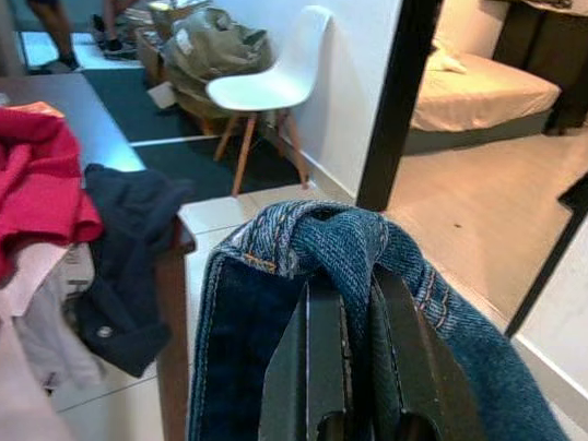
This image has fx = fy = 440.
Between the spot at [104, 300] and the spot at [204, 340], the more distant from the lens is the spot at [104, 300].
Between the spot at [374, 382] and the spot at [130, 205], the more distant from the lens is the spot at [130, 205].
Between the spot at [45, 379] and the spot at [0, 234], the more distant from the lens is the spot at [45, 379].
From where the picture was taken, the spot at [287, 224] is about 10.5 centimeters away.
